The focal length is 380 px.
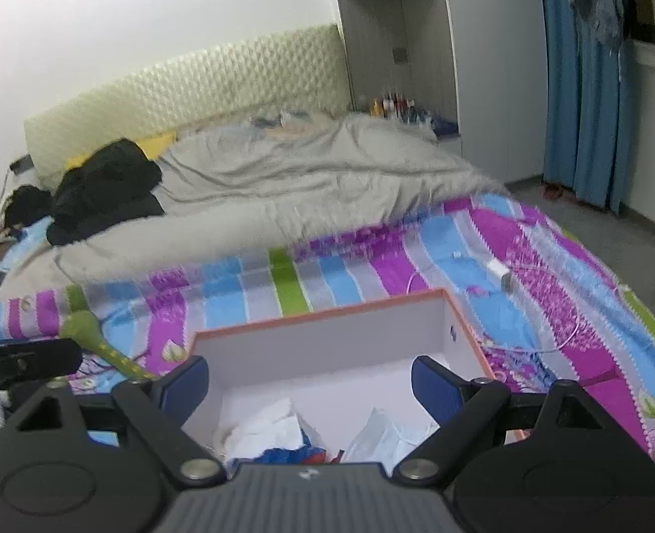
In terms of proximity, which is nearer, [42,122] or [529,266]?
[529,266]

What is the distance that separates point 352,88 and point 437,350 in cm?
178.7

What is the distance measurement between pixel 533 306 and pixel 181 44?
77.25 inches

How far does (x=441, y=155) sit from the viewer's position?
3.473 feet

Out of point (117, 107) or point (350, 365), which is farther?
point (117, 107)

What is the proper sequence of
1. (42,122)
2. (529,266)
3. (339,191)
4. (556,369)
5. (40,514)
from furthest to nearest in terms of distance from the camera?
(42,122)
(339,191)
(529,266)
(556,369)
(40,514)

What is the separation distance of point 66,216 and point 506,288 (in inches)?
47.32

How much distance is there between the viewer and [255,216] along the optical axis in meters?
0.78

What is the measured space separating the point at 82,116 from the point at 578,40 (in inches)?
107.77

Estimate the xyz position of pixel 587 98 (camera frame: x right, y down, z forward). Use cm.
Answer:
(143.6, -92.0, 152.9)

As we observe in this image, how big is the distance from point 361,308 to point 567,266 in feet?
1.27

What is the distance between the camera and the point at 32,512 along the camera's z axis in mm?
36

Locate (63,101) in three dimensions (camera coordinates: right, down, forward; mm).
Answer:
(-1417, -909, 1509)

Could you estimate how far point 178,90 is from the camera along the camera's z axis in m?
1.66

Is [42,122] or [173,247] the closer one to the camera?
[173,247]

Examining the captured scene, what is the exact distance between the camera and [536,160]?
78.90 inches

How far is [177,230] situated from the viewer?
78.0 centimetres

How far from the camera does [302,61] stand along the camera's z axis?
68.60 inches

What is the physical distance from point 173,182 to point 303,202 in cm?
48.9

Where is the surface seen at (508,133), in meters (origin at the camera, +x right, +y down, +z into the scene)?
(1.033, -0.755, 1.847)

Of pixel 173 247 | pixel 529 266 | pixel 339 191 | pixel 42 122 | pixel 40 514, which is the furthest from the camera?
pixel 42 122

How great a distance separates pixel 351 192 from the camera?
34.84 inches

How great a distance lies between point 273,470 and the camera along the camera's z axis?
2.35 inches
